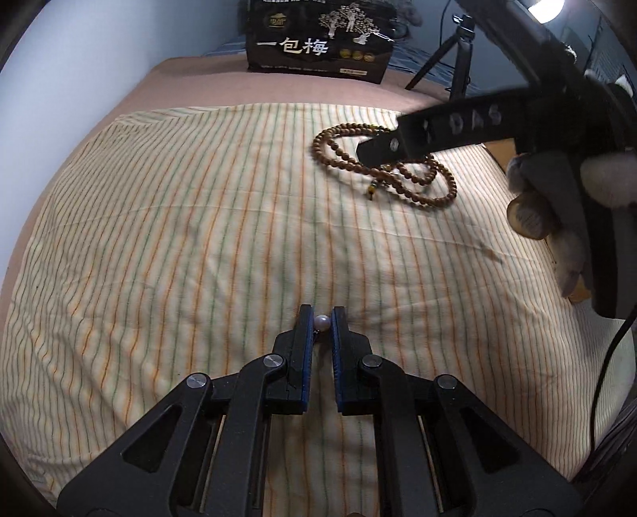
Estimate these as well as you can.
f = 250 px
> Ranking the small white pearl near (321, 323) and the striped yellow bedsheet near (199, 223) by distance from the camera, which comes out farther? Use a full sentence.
Between the small white pearl near (321, 323) and the striped yellow bedsheet near (199, 223), the more distant from the lens is the striped yellow bedsheet.
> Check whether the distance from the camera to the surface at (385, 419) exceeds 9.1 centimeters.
No.
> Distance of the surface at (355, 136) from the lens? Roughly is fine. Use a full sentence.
The z-distance from the camera to the surface at (355, 136) is 22 centimeters.
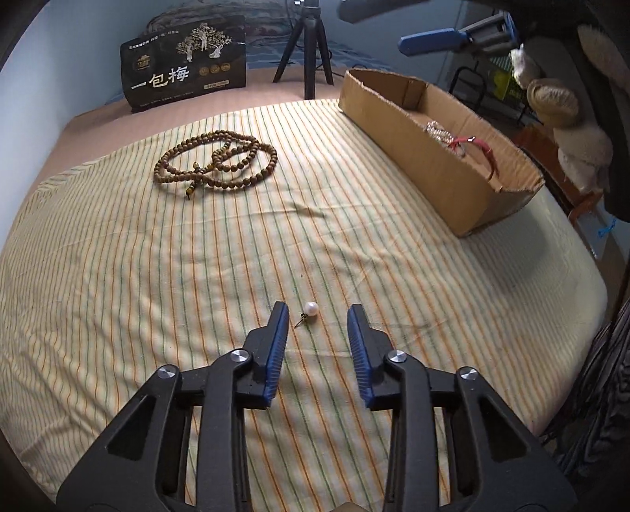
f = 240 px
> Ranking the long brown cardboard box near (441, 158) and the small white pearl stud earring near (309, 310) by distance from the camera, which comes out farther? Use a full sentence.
Between the long brown cardboard box near (441, 158) and the small white pearl stud earring near (309, 310), the more distant from the lens is the long brown cardboard box.
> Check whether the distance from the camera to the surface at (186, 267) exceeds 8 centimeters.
Yes.
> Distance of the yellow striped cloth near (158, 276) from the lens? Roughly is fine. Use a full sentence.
The z-distance from the camera to the yellow striped cloth near (158, 276) is 15 centimeters.
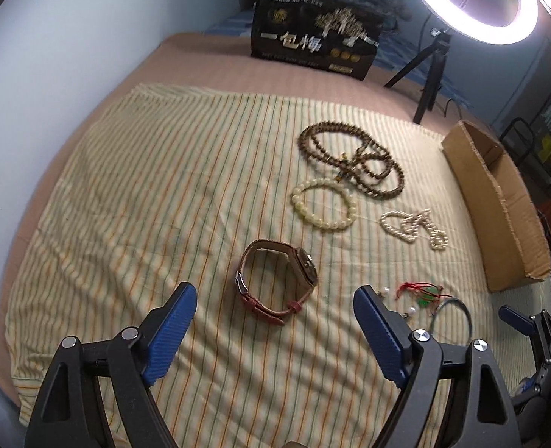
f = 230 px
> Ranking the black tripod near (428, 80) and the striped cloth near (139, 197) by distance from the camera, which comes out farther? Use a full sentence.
Between the black tripod near (428, 80) and the striped cloth near (139, 197), the more distant from the lens is the black tripod.
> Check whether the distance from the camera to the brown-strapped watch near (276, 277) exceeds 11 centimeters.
Yes.
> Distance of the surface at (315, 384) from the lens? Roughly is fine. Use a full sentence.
The z-distance from the camera to the surface at (315, 384) is 14 centimeters.
